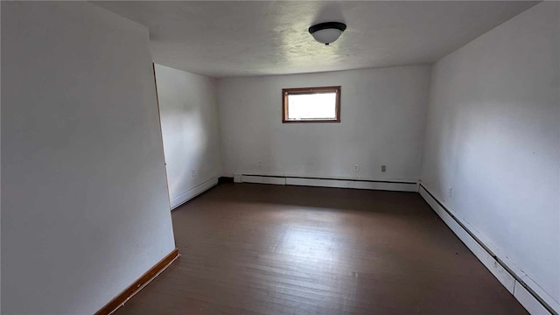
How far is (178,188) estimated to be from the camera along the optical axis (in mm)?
3814

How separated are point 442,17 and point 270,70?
2.51m

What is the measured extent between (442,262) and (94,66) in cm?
323

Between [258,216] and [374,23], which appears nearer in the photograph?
[374,23]

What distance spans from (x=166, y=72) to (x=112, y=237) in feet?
8.19

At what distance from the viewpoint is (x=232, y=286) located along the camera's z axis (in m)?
2.04

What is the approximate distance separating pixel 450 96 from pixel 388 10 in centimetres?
198

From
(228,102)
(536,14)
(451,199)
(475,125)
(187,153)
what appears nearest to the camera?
(536,14)

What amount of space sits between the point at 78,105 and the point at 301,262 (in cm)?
213

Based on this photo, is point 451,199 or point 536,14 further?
point 451,199

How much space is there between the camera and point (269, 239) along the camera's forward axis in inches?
109

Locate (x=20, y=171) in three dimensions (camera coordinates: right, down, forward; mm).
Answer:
(-1346, 70, 1271)

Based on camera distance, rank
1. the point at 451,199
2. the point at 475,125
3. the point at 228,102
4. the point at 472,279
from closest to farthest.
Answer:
1. the point at 472,279
2. the point at 475,125
3. the point at 451,199
4. the point at 228,102

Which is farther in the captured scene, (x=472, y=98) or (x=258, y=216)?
(x=258, y=216)

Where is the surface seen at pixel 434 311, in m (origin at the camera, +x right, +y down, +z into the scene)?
(1.10, 1.09, 1.74)

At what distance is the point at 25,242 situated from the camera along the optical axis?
1.30 m

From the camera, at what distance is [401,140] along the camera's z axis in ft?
13.7

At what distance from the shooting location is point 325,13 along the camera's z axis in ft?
5.65

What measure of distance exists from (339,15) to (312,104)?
9.08ft

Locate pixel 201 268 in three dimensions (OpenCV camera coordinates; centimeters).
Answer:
(-73, 103, 229)

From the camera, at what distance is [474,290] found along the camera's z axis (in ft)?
6.32

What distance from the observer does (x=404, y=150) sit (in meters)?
4.19

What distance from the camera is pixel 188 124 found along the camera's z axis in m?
4.08
